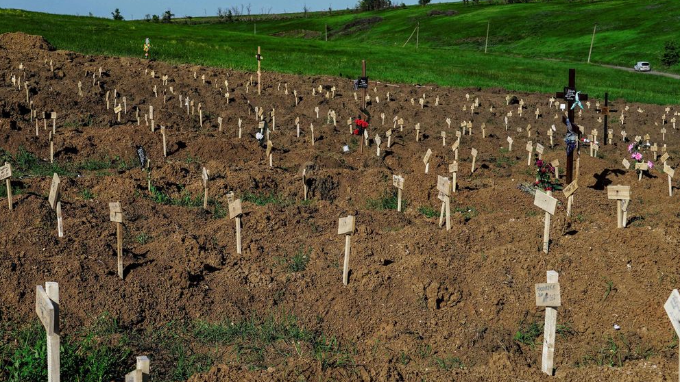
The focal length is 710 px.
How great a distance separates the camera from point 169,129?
18099mm

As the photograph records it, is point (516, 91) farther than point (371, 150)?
Yes

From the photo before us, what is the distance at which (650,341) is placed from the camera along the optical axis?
685cm

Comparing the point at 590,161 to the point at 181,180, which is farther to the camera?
the point at 590,161

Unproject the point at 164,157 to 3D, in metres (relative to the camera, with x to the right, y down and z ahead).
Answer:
(-3.76, -0.73, 15.05)

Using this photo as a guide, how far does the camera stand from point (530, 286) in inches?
307

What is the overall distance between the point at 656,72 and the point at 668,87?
1215cm

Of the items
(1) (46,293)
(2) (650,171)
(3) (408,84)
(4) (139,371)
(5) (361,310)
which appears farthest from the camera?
(3) (408,84)

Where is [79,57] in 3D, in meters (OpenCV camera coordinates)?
(-11.23, -5.76, 30.23)

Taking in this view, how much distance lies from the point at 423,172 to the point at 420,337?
302 inches

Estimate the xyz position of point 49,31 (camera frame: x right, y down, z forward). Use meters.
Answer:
(-19.54, -10.75, 47.00)

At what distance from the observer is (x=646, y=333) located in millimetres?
6949

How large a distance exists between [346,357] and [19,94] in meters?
18.9

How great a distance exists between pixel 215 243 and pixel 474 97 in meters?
21.8

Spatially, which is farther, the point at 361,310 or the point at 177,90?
the point at 177,90

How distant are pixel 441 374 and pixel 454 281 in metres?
2.12

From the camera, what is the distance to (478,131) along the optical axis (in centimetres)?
2171

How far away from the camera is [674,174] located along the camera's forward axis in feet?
50.2

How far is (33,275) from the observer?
7.55 meters

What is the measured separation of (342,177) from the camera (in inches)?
514

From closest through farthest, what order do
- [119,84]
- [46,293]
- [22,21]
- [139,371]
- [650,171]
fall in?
[139,371]
[46,293]
[650,171]
[119,84]
[22,21]

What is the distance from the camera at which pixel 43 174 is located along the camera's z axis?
44.4 ft

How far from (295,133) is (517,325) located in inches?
498
